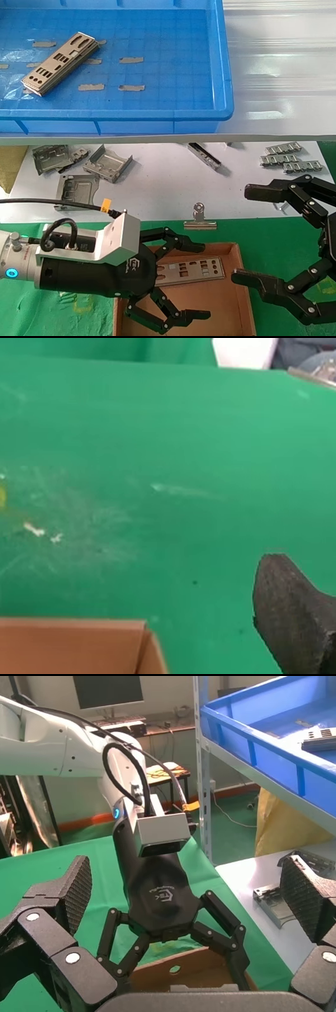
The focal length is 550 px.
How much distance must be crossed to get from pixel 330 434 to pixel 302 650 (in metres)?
0.54

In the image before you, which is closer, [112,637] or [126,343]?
[112,637]

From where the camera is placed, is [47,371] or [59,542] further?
[47,371]

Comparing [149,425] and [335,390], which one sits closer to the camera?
[149,425]

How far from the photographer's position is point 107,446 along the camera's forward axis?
0.54 m

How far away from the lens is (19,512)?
437 millimetres

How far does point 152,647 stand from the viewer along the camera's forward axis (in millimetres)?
300

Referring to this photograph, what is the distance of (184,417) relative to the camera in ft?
2.03

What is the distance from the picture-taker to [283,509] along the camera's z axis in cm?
51.9

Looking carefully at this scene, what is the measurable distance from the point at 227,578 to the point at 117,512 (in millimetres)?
104

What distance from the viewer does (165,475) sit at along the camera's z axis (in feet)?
1.72

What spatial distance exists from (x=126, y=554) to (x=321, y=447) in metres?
0.29

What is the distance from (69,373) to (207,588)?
0.35 metres

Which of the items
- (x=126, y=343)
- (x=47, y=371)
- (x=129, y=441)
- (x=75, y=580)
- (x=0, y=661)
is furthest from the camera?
(x=126, y=343)

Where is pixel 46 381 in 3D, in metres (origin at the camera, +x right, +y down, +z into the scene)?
(-0.139, -0.142, 0.623)

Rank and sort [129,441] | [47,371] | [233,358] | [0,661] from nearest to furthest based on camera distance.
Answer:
[0,661], [129,441], [47,371], [233,358]

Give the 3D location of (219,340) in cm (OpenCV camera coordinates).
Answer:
(14.6, -50.5, 179.1)

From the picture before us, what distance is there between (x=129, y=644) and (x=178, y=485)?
0.759ft

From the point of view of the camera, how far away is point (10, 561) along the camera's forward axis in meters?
0.39

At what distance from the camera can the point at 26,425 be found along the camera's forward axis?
1.772ft

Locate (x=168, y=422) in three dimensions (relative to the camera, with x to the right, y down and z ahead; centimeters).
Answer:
(-0.3, -8.8, 60.3)

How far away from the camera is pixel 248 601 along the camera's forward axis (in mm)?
418

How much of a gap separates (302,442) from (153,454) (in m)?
0.17
